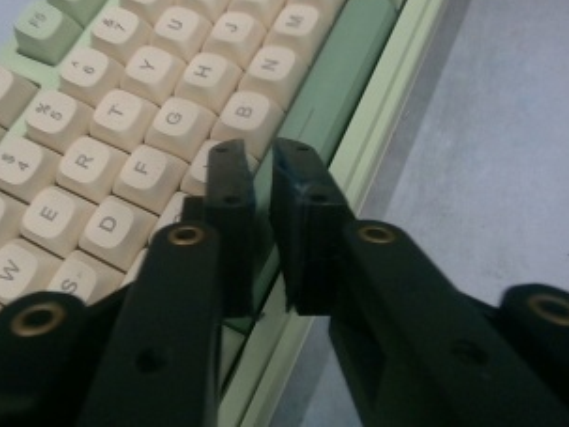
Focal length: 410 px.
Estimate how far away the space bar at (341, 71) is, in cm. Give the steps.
Physical span ≈ 1.6 cm
Edge pixels: (318, 60), (365, 84)
Span in pixels = sqrt((365 - 318)^2 + (84 - 60)^2) = 53 px
Depth = focal length * physical span / span in pixels = 410 * 1.6 / 53 = 12.4 cm
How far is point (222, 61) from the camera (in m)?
0.130
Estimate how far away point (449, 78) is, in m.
0.147
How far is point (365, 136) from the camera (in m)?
0.121
